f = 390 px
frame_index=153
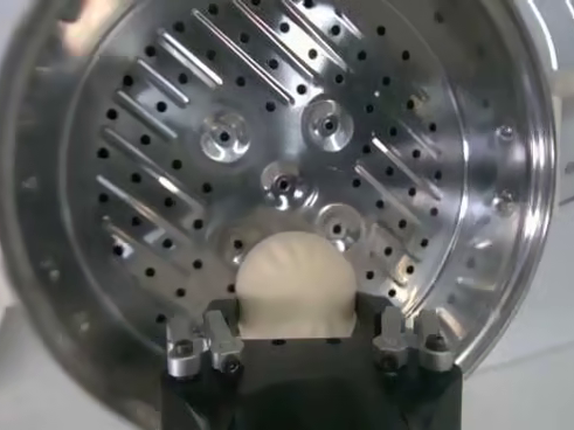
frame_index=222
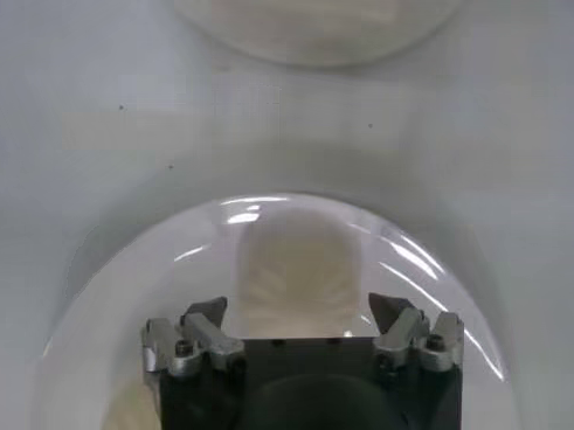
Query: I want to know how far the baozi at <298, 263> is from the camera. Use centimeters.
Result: Somewhere near 27.0 cm.
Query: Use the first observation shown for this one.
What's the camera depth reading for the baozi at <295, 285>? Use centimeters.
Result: It's 22.5 cm away.
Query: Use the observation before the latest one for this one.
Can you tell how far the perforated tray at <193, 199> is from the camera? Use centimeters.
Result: 25.7 cm or so.
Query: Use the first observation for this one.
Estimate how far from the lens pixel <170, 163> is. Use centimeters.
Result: Pixel <170, 163> sits about 25.1 cm away.
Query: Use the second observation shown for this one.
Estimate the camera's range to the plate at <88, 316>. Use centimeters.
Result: 25.1 cm, roughly.
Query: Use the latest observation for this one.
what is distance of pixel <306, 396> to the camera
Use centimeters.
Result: Close to 12.4 cm.
